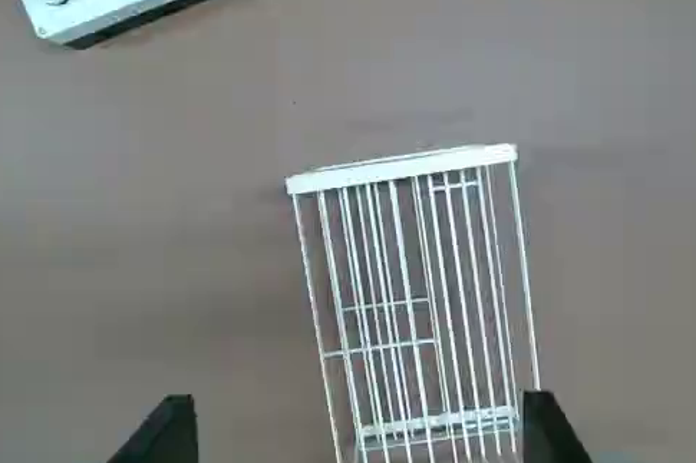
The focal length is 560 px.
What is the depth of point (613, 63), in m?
0.59
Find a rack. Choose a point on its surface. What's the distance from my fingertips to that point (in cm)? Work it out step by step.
Where the fingertips would meet: pixel (364, 396), depth ~ 15.6 cm
Rack: pixel (414, 341), depth ~ 53.2 cm
Forward = object depth - fingertip depth = 53.2 - 15.6 = 37.6 cm
Right of the fingertips ~ 2.7 cm
Down from the fingertips ~ 8.0 cm
Distance = sqrt(forward**2 + right**2 + down**2) = sqrt(37.6**2 + 2.7**2 + 8.0**2) = 38.5 cm
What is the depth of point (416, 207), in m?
0.60
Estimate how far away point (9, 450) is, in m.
0.63
